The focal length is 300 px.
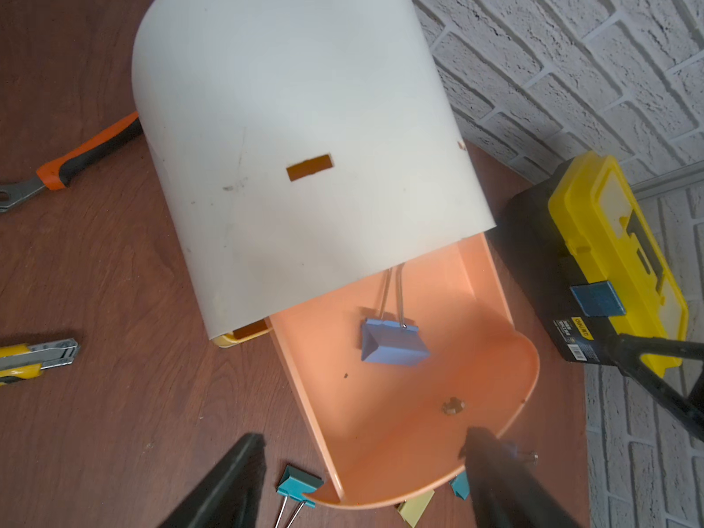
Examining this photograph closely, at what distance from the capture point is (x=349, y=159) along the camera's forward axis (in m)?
0.155

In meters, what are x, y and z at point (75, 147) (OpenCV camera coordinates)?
(-0.275, -0.109, 0.314)

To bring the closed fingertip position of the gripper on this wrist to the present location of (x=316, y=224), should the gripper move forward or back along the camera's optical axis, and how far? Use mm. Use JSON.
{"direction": "forward", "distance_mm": 55}

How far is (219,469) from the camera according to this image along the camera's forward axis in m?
0.075

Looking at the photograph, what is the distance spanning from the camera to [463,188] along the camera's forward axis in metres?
0.185

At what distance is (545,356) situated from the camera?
585 millimetres

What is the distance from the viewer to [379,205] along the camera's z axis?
0.154m

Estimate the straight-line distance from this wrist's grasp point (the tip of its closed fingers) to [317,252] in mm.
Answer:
82

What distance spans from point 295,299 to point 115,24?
1.351ft

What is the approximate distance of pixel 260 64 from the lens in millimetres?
157

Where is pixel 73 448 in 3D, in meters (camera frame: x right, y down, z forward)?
(-0.246, 0.153, 0.272)

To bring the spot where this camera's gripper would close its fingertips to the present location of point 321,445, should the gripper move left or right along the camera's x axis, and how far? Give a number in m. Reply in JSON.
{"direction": "left", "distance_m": 0.022}

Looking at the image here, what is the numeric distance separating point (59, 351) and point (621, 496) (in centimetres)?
93.8

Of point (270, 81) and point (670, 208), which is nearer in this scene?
point (270, 81)

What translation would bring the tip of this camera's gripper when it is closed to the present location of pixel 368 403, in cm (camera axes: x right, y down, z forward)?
(0.6, 4.0, 11.4)

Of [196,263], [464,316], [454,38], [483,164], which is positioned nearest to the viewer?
[196,263]

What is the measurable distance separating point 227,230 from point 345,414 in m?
0.134

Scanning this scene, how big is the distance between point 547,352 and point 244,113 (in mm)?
681

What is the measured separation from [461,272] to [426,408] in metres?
0.118

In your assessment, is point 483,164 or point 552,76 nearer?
point 552,76

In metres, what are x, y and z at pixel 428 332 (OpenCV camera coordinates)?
(0.063, 0.054, 0.240)

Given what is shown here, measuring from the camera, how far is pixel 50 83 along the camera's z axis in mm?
315

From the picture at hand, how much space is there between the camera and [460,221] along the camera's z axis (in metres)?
0.175

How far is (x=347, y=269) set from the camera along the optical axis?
0.146m

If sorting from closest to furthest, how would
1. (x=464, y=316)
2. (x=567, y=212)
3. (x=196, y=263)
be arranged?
(x=196, y=263)
(x=464, y=316)
(x=567, y=212)

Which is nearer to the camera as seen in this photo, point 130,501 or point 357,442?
point 357,442

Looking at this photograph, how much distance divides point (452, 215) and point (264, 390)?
0.946 feet
